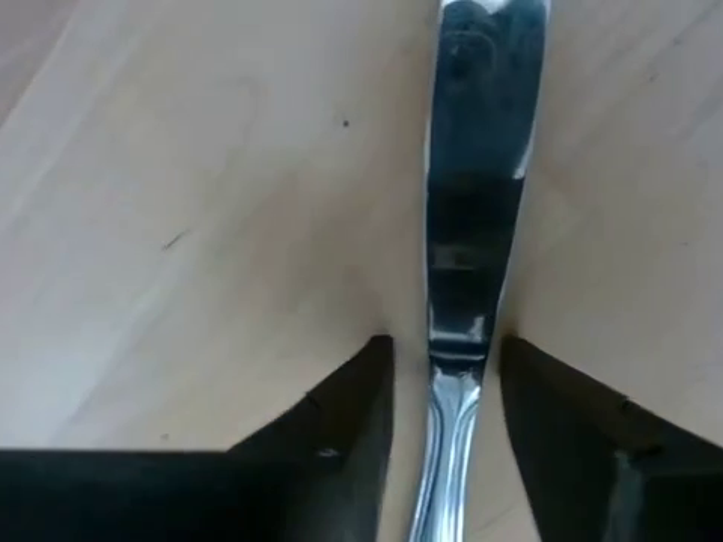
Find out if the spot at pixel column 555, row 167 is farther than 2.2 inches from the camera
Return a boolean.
True

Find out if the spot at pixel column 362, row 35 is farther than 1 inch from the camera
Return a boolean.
True

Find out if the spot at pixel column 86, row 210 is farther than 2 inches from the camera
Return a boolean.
True

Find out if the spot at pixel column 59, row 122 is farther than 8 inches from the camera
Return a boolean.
False

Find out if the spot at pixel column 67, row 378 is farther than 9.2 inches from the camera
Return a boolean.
False

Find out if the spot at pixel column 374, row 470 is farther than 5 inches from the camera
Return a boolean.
False

